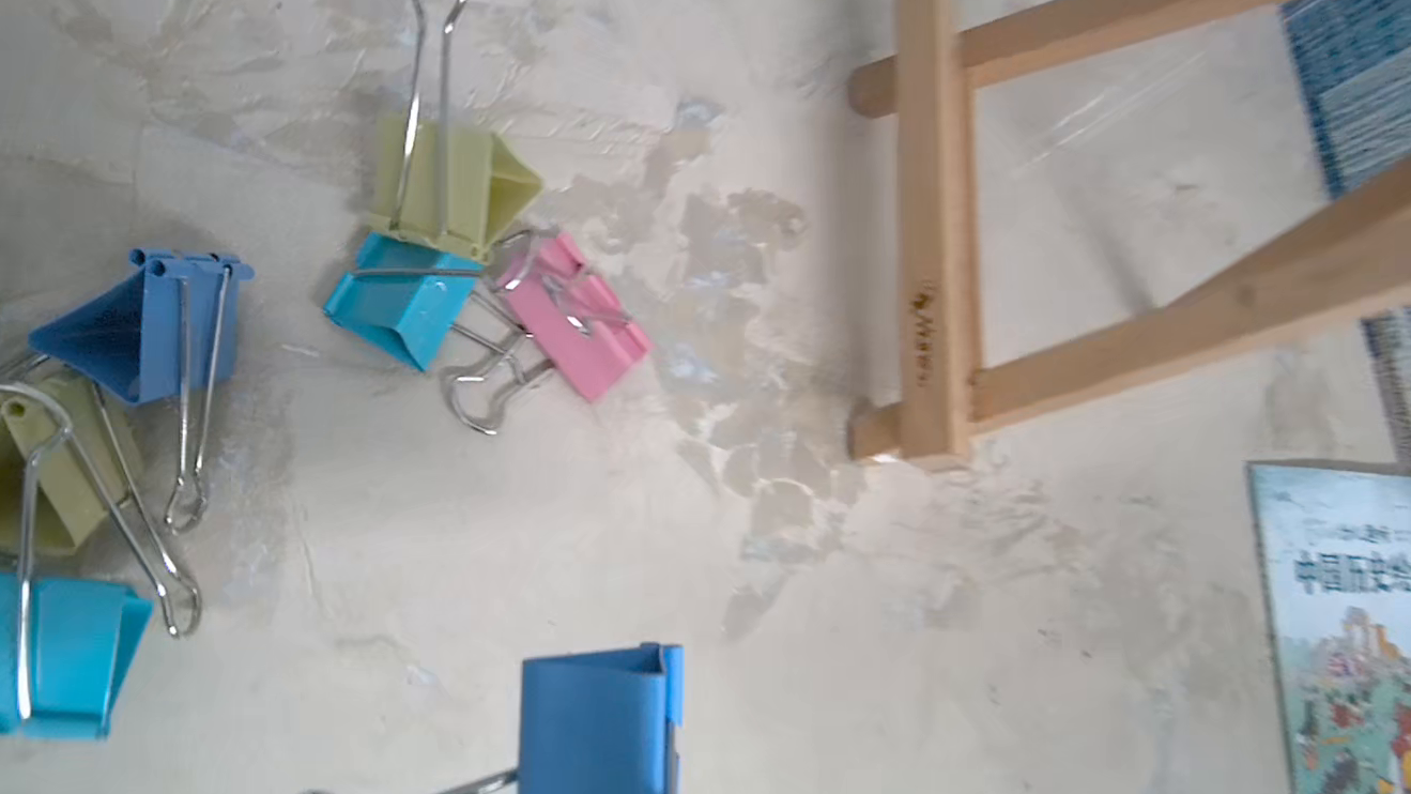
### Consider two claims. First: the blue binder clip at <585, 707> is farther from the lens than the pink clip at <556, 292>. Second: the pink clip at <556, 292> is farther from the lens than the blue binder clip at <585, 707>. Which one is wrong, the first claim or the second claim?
the first claim

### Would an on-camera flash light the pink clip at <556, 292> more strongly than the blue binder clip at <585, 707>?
no

